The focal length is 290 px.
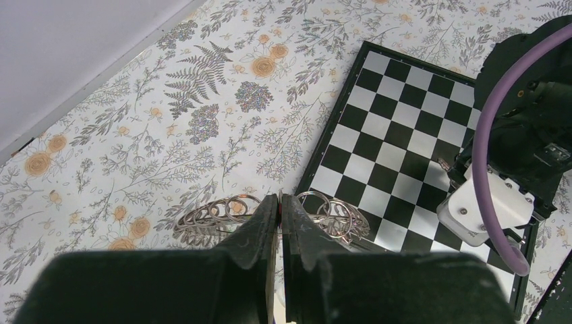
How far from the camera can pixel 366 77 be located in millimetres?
458

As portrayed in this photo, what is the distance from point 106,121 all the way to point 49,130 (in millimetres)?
93

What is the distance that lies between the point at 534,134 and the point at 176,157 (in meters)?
0.431

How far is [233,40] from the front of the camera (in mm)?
510

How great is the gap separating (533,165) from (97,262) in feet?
1.053

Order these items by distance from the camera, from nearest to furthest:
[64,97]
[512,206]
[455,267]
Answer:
[455,267] → [512,206] → [64,97]

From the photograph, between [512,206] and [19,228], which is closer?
[512,206]

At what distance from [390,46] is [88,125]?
52.2 centimetres

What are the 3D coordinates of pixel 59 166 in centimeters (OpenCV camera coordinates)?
(-35.4, 0.2, 44.6)

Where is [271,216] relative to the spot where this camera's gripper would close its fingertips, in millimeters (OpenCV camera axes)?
(-4, 0, -41)

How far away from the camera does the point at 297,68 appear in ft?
1.607

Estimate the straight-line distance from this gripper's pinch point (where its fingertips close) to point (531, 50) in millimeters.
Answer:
178

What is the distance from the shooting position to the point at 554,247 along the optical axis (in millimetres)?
396

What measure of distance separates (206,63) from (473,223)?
1.477 ft

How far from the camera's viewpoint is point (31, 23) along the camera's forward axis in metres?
0.385

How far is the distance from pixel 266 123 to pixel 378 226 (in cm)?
22.6

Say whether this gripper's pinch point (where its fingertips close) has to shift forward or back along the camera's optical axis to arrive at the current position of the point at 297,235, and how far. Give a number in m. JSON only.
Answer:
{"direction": "back", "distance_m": 0.059}

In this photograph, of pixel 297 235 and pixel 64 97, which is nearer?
pixel 297 235

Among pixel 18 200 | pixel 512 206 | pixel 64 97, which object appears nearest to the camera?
pixel 512 206

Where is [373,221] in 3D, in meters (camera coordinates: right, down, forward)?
(0.116, 0.076, 0.391)

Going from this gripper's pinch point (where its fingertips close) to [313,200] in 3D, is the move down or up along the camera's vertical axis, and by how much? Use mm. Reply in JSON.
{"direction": "down", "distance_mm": 31}

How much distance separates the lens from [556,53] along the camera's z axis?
0.578 feet

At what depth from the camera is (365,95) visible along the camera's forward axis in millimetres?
449

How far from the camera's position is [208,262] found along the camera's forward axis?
0.036 meters

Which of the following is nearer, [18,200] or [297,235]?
[297,235]

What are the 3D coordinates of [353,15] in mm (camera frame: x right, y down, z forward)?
(119, -271, 521)

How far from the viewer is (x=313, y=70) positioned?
1.601 ft
